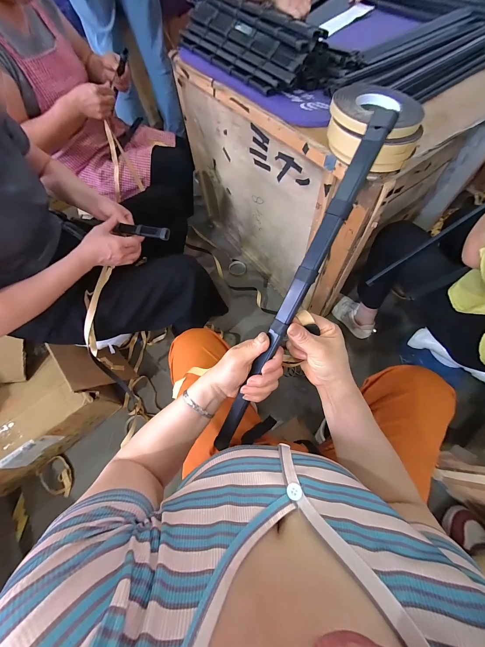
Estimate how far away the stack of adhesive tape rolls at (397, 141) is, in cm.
45.9
